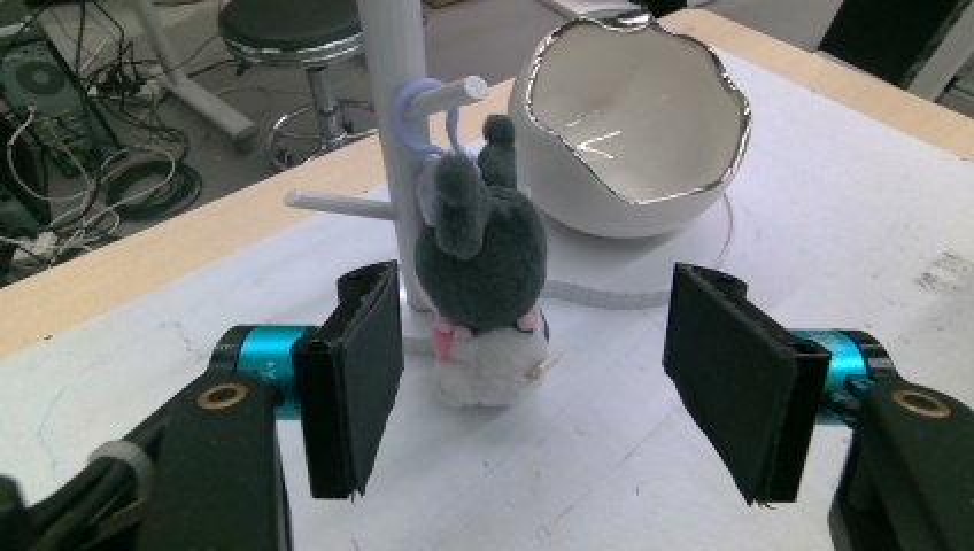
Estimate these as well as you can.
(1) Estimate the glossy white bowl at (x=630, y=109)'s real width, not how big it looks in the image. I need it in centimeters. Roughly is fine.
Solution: About 13cm.
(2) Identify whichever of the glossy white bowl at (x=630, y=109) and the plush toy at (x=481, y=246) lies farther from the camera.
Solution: The glossy white bowl is further away.
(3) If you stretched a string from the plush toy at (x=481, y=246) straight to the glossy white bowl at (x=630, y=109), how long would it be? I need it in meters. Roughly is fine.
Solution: roughly 0.19m
